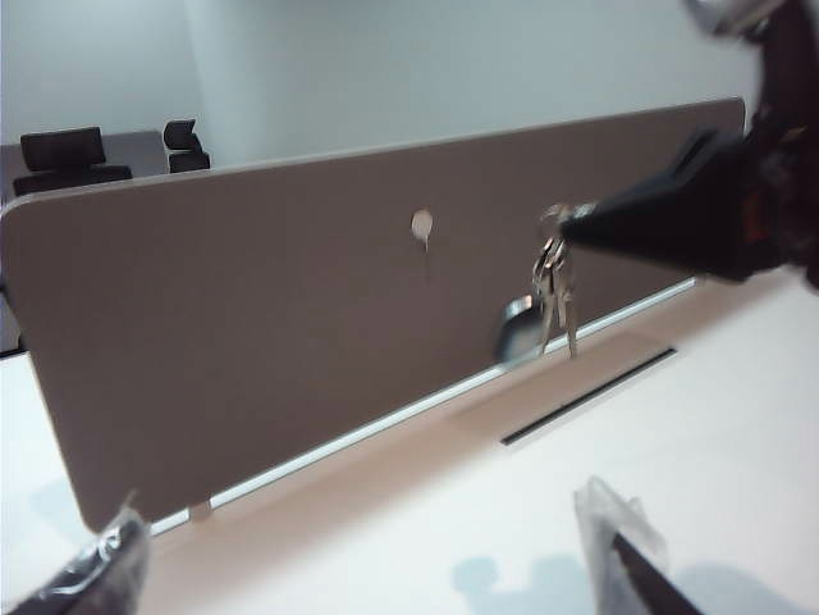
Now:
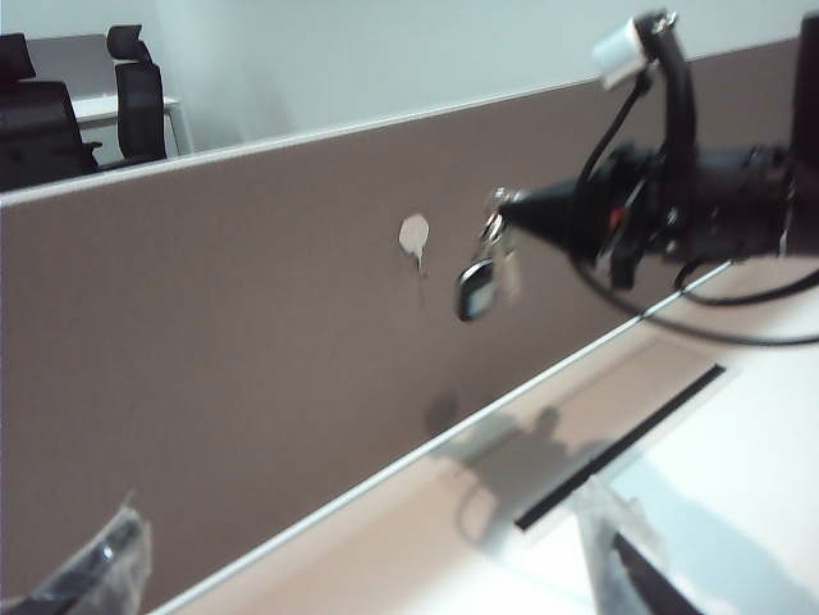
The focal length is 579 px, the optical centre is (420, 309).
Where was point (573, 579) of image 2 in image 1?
[542, 469]
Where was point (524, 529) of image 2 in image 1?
[507, 444]
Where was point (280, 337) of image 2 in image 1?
[330, 288]
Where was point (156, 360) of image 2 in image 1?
[253, 290]
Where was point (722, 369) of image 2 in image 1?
[674, 351]
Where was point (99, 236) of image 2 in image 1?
[227, 203]
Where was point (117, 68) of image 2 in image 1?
[170, 157]
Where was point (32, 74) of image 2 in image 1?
[103, 160]
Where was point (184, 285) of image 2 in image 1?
[272, 241]
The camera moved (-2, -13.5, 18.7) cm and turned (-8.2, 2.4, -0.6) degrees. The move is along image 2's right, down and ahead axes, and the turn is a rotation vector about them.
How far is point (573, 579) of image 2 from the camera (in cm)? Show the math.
In image 1: (542, 469)
Lens distortion: small
Corrected for the turn = (542, 469) rotated by (8.2, -2.4, 0.6) degrees = (513, 383)
Parallax in y = 383 - 579 = -196 px
Pixels from centre = 383 - 309 = 74 px
Depth = (focal length * move down - pixels from centre * move ahead) / parallax = (579 * (-13.5) - 74 * 18.7) / (-196) = (-7816.5 - 1383.8) / (-196) = -9200.3 / (-196) = 46.9 cm
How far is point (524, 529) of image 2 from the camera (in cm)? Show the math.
In image 1: (507, 444)
Lens distortion: small
Corrected for the turn = (507, 444) rotated by (8.2, -2.4, 0.6) degrees = (480, 359)
Parallax in y = 359 - 529 = -170 px
Pixels from centre = 359 - 309 = 50 px
Depth = (focal length * move down - pixels from centre * move ahead) / parallax = (579 * (-13.5) - 50 * 18.7) / (-170) = (-7816.5 - 935) / (-170) = -8751.5 / (-170) = 51.5 cm
